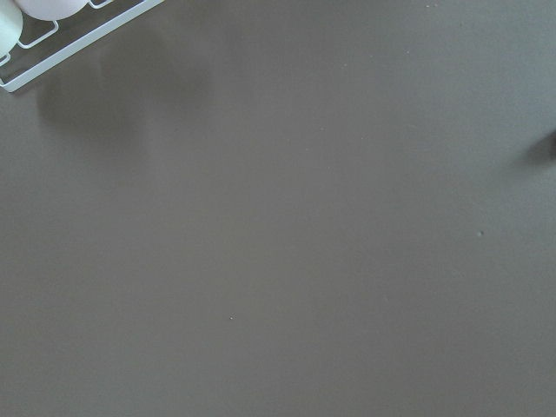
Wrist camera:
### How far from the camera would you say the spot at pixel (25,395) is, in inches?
15.5 inches

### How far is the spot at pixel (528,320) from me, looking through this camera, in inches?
16.7 inches

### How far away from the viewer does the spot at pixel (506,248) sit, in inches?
17.1 inches

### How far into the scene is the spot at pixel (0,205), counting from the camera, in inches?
16.5 inches

